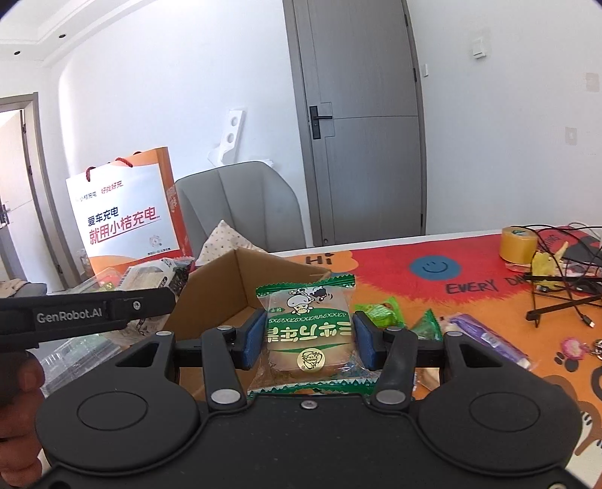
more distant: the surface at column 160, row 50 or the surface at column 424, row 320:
the surface at column 160, row 50
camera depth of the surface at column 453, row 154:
1.4 meters
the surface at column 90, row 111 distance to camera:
1.6 meters
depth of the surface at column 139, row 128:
1.7 meters
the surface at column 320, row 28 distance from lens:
1.5 meters
